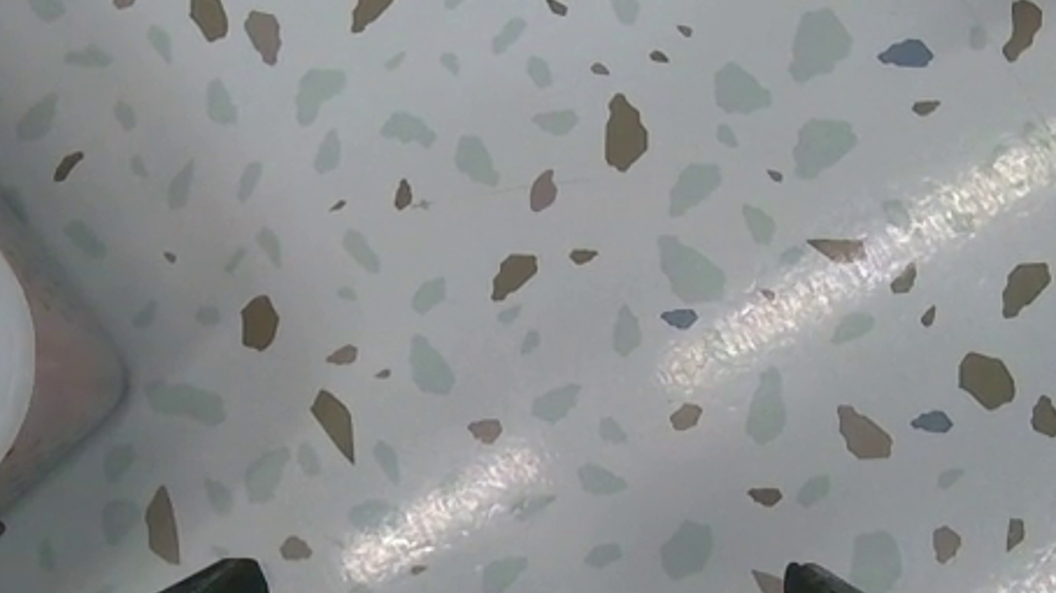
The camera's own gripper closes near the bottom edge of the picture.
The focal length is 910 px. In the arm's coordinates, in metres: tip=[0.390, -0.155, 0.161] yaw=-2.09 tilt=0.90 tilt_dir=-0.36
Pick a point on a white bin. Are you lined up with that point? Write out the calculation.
White bin: pixel (52, 377)
Where the gripper would land if lowered vertically: (623, 525)
Offset right in the picture ≈ -0.159 m
Offset up in the picture ≈ 0.044 m
Picture right, in the arm's axes = (cos(yaw), sin(yaw)) = (cos(-2.09), sin(-2.09)) = (-0.496, -0.868)
Picture up, in the arm's axes = (-sin(yaw), cos(yaw)) = (0.868, -0.496)
Move = offset right × picture right + offset up × picture up = -0.159 × (-0.496, -0.868) + 0.044 × (0.868, -0.496) = (0.117, 0.116) m
Goal = tip + move = (0.390, -0.155) + (0.117, 0.116) = (0.507, -0.039) m
Distance to move = √(0.117² + 0.116²) = 0.165 m
Lined up (within 0.02 m)? 0.165 ≥ 0.02, so no
